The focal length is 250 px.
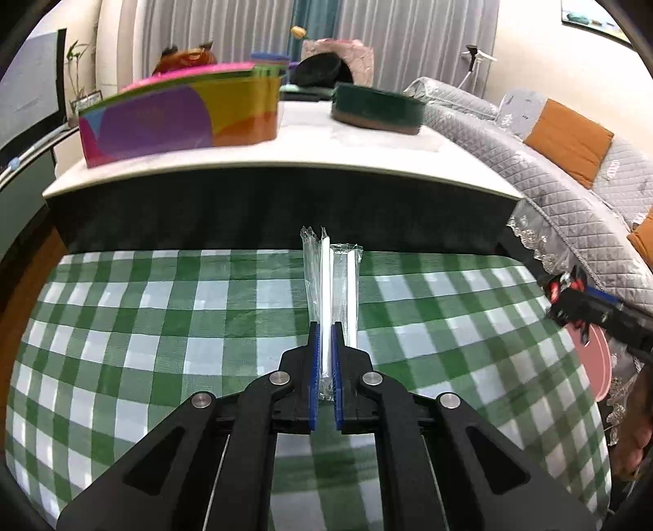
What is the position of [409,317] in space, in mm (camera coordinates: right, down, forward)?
(75, 46, 216)

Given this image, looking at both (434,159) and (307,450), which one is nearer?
(307,450)

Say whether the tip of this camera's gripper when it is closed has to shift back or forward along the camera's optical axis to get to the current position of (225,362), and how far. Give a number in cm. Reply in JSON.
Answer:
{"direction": "forward", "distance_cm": 3.4}

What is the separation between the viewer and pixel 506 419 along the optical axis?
143 mm

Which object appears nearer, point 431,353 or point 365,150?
point 431,353

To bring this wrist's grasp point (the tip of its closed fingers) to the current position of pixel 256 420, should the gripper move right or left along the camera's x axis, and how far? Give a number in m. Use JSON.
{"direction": "left", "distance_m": 0.019}

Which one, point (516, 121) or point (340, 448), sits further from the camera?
point (516, 121)

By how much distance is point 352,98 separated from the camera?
282 mm

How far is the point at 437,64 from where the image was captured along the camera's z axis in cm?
144.2

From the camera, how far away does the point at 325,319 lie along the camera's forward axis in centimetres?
12.3

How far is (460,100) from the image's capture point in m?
1.231

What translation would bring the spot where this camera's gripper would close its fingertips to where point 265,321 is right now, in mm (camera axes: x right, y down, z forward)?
(-49, 10, 66)

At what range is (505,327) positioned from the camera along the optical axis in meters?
0.215

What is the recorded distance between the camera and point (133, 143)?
172mm

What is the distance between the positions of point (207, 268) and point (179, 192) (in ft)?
0.254

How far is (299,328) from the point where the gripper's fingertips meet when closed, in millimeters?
71

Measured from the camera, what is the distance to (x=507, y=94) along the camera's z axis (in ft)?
3.788

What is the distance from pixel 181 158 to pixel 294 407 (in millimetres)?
214

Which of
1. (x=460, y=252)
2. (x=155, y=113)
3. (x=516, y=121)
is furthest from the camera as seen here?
(x=516, y=121)

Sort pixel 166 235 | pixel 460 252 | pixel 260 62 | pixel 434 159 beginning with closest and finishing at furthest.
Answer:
pixel 166 235 < pixel 434 159 < pixel 460 252 < pixel 260 62

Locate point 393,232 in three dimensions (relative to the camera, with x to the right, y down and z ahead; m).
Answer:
(0.068, -0.035, 0.249)

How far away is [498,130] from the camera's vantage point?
105.3cm

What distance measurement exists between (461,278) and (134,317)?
34.1cm

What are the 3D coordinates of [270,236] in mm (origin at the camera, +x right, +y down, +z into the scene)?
(-54, -29, 235)

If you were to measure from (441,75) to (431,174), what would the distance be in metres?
2.210

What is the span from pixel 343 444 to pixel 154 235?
0.822 feet

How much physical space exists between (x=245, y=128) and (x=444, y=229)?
227 millimetres
